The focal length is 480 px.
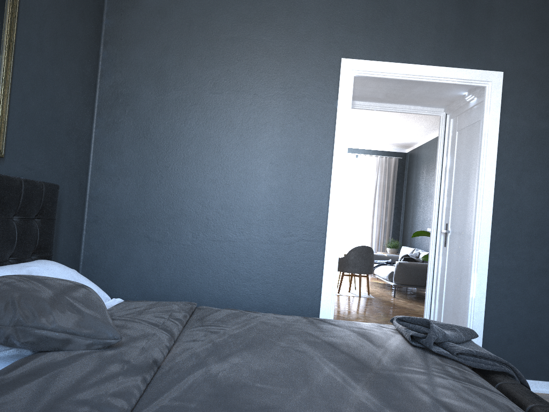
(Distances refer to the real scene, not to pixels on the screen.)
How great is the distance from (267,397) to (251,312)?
1184 millimetres

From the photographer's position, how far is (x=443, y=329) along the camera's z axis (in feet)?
6.58

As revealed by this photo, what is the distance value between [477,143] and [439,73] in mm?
685

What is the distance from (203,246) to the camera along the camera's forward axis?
11.3ft

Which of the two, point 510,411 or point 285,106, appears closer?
point 510,411

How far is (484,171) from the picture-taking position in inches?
135

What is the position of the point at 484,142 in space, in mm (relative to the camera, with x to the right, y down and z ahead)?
(1525, -512, 3446)

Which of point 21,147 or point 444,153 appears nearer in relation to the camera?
point 21,147

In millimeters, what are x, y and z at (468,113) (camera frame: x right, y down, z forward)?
(1617, -835, 3965)

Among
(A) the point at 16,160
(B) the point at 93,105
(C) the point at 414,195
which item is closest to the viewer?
(A) the point at 16,160

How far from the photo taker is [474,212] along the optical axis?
367 centimetres

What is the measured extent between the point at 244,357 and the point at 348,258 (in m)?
6.13

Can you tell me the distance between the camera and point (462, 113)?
4.09 meters

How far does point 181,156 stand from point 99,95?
748 millimetres

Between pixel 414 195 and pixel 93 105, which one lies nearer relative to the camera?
pixel 93 105

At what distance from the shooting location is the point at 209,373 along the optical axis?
1325mm

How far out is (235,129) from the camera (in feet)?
11.4

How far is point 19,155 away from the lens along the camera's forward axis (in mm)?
2529

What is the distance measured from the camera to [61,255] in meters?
3.14

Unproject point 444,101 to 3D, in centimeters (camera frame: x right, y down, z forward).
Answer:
(148, -98, 414)

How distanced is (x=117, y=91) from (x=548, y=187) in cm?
321

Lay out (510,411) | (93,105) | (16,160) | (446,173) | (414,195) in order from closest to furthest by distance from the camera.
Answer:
(510,411)
(16,160)
(93,105)
(446,173)
(414,195)

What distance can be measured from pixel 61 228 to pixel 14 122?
0.86 m
